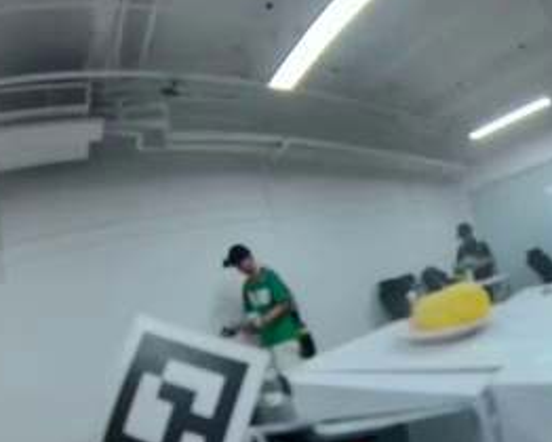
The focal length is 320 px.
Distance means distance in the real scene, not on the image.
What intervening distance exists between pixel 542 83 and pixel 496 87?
2.672 ft

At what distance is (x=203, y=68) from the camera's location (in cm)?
349.7

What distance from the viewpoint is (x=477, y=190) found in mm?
4955

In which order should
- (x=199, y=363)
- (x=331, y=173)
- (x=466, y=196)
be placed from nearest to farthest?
(x=199, y=363), (x=331, y=173), (x=466, y=196)

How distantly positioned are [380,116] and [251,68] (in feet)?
6.295

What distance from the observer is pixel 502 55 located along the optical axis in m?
3.574

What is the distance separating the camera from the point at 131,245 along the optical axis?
3057mm

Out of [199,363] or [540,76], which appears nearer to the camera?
[199,363]

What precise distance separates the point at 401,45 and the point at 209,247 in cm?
309.2

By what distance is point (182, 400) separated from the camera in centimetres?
12.2

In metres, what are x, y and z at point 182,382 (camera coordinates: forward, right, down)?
(0.126, -0.042, 0.062)

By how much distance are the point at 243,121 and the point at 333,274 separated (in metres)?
1.975

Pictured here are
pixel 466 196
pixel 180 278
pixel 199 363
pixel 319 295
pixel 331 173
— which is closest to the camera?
pixel 199 363

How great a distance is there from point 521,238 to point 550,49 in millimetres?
2908

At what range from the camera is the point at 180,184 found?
3436mm

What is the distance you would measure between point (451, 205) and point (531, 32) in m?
3.112

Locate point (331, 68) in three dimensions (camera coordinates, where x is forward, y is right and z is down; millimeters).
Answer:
(3898, 560, -1867)

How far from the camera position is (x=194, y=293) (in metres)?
3.091

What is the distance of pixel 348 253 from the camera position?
12.846ft

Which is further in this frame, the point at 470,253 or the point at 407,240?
the point at 407,240

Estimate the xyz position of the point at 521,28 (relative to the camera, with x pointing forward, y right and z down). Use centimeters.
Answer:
(301.4, 264.0, -262.3)

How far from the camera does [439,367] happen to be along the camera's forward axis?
0.728 feet

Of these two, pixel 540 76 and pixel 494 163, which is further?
pixel 494 163
